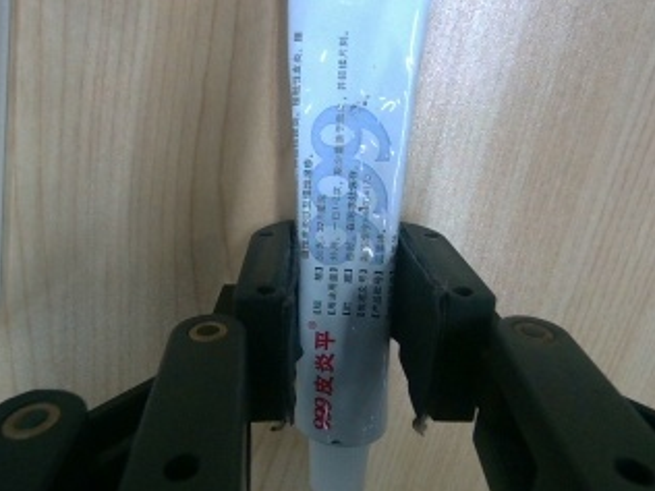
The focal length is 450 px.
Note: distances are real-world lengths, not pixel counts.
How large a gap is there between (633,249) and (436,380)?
7.3 cm

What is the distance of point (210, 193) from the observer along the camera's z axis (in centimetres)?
10.2

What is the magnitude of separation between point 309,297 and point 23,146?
0.235 ft

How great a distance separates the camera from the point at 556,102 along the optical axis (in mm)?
103

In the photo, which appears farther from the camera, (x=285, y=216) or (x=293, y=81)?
(x=285, y=216)

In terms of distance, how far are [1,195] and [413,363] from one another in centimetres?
9.6

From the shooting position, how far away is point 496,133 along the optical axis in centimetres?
10.4

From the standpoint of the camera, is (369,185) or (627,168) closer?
(369,185)

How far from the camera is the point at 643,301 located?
119 millimetres

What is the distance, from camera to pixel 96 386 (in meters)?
0.11

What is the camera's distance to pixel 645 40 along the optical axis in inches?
3.99

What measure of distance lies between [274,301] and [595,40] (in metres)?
0.09

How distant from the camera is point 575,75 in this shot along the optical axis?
0.10 metres

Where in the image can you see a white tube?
[351, 206]

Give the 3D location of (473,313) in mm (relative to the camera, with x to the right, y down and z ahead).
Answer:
(23, 11, 71)

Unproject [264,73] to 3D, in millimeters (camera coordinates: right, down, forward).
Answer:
(-14, -37, 96)

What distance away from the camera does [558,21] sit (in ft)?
0.32

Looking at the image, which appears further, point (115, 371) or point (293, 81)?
point (115, 371)
